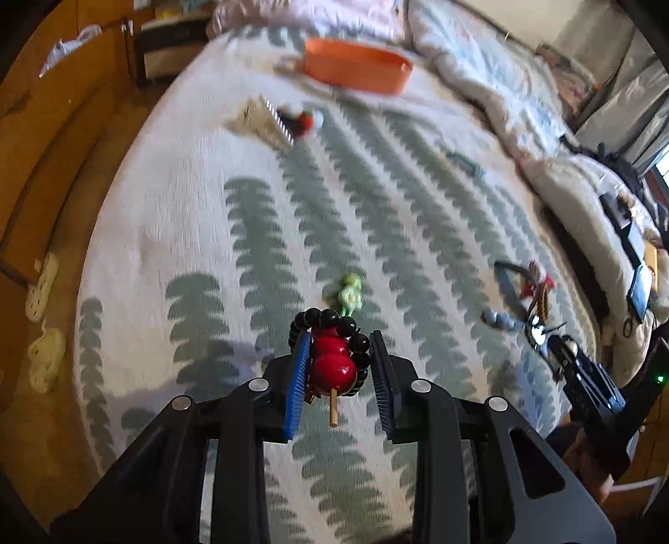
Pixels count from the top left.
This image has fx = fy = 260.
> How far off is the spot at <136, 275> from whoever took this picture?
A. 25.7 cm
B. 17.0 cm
B.
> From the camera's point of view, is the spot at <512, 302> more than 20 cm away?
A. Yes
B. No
A.
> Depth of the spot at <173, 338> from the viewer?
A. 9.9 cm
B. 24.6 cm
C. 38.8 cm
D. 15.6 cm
D.
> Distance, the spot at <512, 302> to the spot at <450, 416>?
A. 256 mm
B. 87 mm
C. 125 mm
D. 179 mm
A.
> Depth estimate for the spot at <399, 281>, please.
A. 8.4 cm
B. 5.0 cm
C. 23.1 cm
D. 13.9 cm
C.
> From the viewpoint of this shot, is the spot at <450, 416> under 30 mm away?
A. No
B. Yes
A.
